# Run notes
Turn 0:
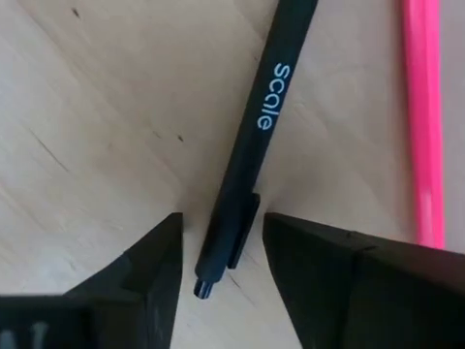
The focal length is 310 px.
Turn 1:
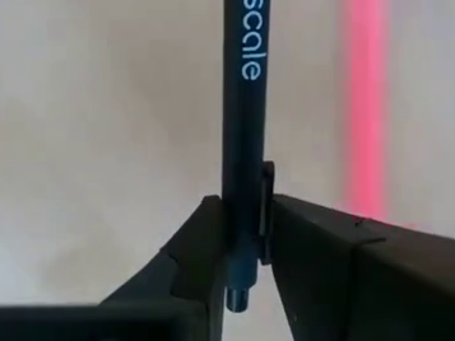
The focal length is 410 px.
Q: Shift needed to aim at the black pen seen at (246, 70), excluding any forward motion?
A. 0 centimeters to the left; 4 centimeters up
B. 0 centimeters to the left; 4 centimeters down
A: A. 0 centimeters to the left; 4 centimeters up
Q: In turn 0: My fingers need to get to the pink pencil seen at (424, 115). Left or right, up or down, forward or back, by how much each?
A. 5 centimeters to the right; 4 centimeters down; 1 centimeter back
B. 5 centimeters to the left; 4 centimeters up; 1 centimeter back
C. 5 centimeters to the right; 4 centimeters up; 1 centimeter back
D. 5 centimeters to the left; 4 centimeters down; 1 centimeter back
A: C. 5 centimeters to the right; 4 centimeters up; 1 centimeter back
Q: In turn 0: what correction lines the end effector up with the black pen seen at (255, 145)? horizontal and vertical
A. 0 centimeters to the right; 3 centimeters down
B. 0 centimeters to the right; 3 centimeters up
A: B. 0 centimeters to the right; 3 centimeters up
